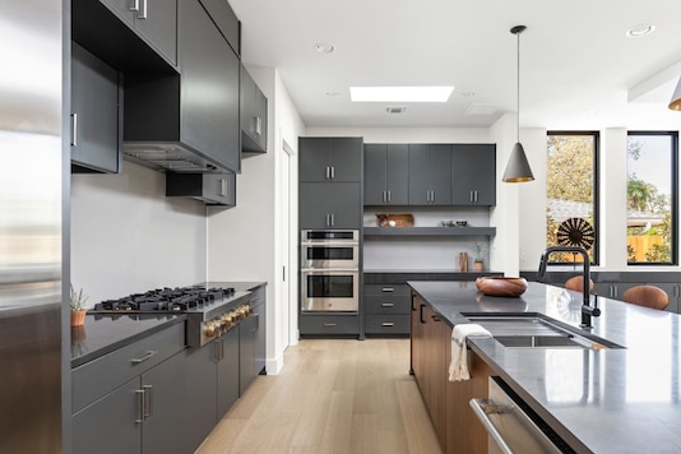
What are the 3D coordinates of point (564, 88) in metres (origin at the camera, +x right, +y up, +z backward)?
(2.36, 1.46, -4.41)

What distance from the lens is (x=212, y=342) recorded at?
2.69 meters

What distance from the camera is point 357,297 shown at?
547 centimetres

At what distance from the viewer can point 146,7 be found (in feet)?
6.13

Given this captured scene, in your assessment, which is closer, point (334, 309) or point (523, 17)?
point (523, 17)

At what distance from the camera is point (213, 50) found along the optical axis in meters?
2.73

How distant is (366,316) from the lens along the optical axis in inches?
217

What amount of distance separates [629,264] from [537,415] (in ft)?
19.8

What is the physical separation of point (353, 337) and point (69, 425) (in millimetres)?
4538

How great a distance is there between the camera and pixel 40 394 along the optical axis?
1059 mm

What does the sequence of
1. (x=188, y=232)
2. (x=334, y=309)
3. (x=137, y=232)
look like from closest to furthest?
(x=137, y=232)
(x=188, y=232)
(x=334, y=309)

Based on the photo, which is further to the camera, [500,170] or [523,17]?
[500,170]

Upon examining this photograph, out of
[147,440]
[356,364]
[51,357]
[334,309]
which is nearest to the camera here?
[51,357]

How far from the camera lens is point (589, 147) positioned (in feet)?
19.8

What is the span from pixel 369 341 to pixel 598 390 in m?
4.53

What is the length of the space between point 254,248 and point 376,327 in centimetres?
222

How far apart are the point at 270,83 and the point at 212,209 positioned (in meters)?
1.31

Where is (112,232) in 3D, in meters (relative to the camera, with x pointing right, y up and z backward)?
(-1.29, -0.03, -2.54)

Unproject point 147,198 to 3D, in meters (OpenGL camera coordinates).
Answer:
(-1.30, 0.19, -3.00)

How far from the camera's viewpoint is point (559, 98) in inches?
187

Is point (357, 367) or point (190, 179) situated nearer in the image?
point (190, 179)

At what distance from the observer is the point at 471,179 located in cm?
580

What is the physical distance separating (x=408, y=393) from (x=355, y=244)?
2.34m
